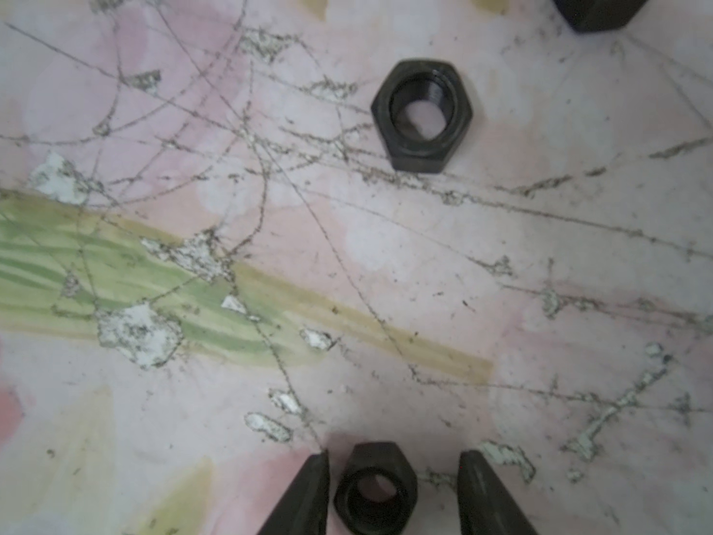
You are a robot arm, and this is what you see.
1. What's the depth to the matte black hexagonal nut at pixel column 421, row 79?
The depth is 8.3 centimeters.
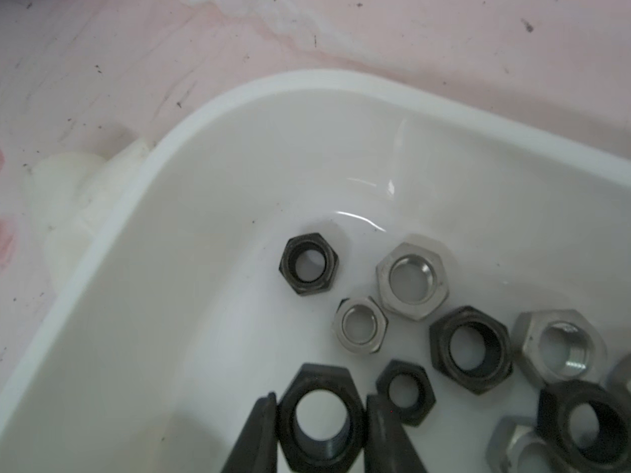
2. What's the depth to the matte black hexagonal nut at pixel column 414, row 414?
The depth is 11.4 centimeters.
